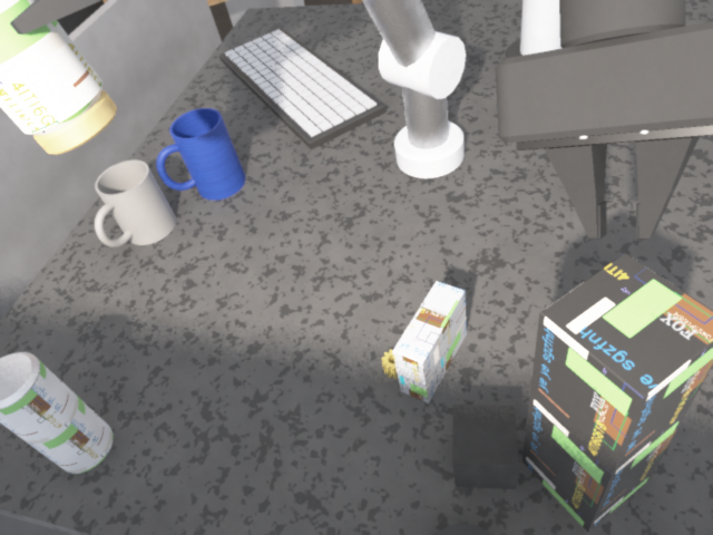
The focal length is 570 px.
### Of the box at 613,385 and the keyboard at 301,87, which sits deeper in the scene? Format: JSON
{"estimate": "keyboard"}

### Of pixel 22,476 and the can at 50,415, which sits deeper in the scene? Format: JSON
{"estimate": "pixel 22,476"}

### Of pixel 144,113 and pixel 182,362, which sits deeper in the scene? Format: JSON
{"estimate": "pixel 144,113"}

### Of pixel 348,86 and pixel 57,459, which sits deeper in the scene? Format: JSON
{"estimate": "pixel 348,86"}

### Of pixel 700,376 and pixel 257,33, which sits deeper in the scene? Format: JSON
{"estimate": "pixel 257,33"}

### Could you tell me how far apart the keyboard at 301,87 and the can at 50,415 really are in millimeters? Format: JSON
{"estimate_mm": 616}

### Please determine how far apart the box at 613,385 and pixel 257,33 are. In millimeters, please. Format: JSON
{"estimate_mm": 999}

